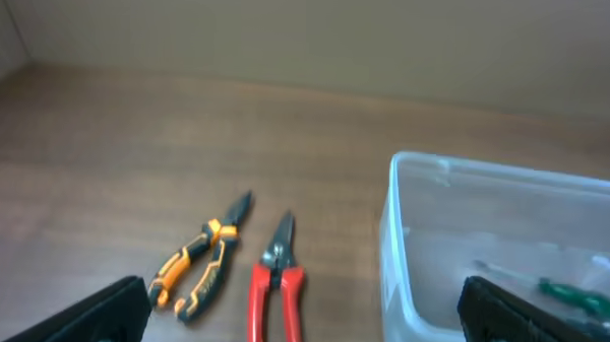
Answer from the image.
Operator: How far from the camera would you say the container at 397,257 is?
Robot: 24.2 centimetres.
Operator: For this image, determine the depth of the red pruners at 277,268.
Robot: 32.6 centimetres.
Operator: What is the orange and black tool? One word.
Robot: Pliers
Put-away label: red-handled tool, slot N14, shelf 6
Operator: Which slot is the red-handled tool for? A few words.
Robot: Slot N14
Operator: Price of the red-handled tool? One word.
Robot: Unknown
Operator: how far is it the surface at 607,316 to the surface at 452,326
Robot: 16.2 centimetres.
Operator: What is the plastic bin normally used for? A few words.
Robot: Holding or storing items
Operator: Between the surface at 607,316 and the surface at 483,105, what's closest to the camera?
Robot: The surface at 607,316.
